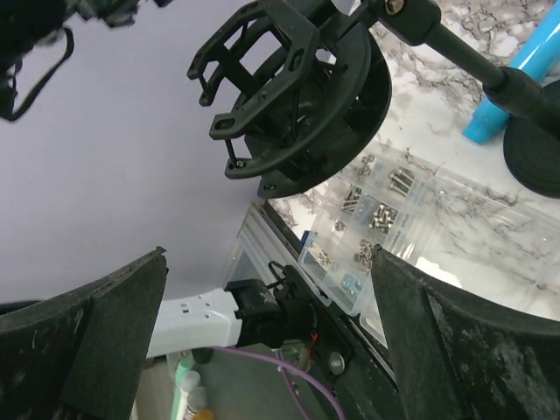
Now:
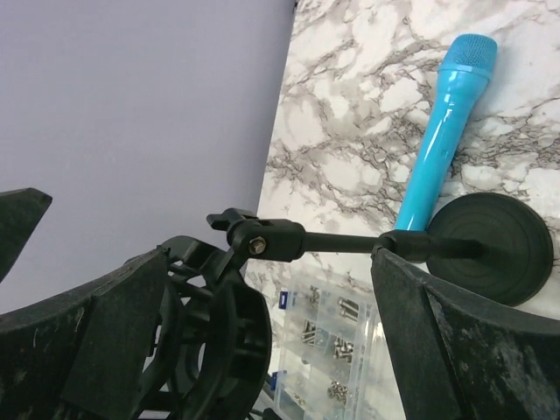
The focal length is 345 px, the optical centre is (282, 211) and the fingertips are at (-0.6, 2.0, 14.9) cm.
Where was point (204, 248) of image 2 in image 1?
[328, 7]
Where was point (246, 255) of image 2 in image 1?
[379, 13]
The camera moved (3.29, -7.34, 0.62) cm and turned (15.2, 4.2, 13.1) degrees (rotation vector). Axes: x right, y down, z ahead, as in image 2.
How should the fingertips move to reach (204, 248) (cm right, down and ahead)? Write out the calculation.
Match in image 1: (328, 7)
Lens distortion: small
Without the rotation = (328, 7) rotated by (-15.2, -4.2, -13.1) degrees = (267, 114)
Disparity in y = 114 - 248 = -134 px
Pixels from centre = 114 - 211 = -97 px
Depth = (focal length * move down - pixels from centre * move ahead) / disparity = (345 * (-7.34) - (-97) * 0.62) / (-134) = (-2532.3 - (-60.14)) / (-134) = -2472.16 / (-134) = 18.4 cm
Right of the camera = (x - centre x) * depth / focal length = (204 - 282) * 18.4 / 345 = -4.2 cm
Down from the camera = (y - centre y) * depth / focal length = (248 - 211) * 18.4 / 345 = 2.0 cm
From the fingertips = (right, down, depth) - fingertips = (-4.2, 2.0, 18.4) - (-0.6, 2.0, 14.9) = (-3.6, 0.0, 3.5) cm
If I closed now, would that point be between the fingertips? no
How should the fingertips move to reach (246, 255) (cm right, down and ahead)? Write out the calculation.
Match in image 1: (379, 13)
Lens distortion: small
Without the rotation = (379, 13) rotated by (-15.2, -4.2, -13.1) degrees = (312, 110)
Disparity in y = 110 - 255 = -145 px
Pixels from centre = 110 - 211 = -101 px
Depth = (focal length * move down - pixels from centre * move ahead) / disparity = (345 * (-7.34) - (-101) * 0.62) / (-145) = (-2532.3 - (-62.62)) / (-145) = -2469.68 / (-145) = 17.0 cm
Right of the camera = (x - centre x) * depth / focal length = (246 - 282) * 17.0 / 345 = -1.8 cm
Down from the camera = (y - centre y) * depth / focal length = (255 - 211) * 17.0 / 345 = 2.2 cm
From the fingertips = (right, down, depth) - fingertips = (-1.8, 2.2, 17.0) - (-0.6, 2.0, 14.9) = (-1.2, 0.2, 2.1) cm
If I closed now, would that point be between the fingertips? maybe
